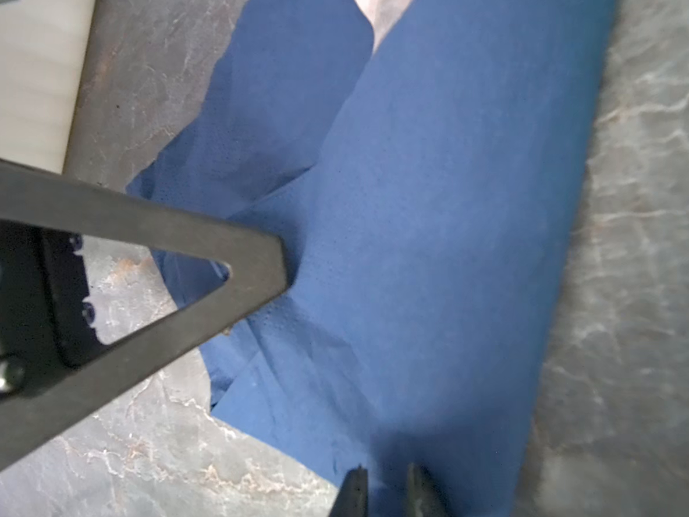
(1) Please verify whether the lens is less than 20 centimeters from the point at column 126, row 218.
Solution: Yes.
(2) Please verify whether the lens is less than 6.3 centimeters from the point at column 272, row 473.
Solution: No.
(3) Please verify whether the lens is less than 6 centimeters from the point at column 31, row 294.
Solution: No.
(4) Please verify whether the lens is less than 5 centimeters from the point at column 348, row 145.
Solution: No.
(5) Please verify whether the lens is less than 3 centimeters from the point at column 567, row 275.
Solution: No.
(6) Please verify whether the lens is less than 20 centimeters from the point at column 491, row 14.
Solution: Yes.
